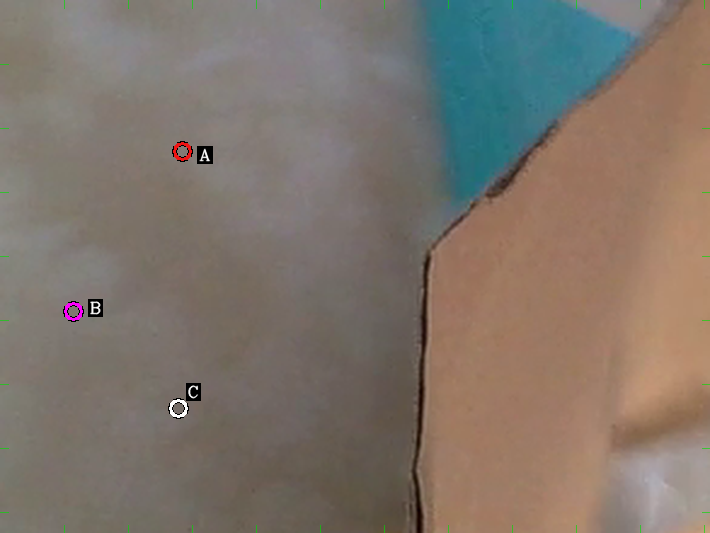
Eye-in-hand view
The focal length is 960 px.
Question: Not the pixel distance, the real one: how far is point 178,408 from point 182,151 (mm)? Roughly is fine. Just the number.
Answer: 66

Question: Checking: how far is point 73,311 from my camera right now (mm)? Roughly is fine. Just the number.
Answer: 216

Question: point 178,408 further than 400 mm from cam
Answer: No

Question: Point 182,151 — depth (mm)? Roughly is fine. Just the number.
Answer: 249

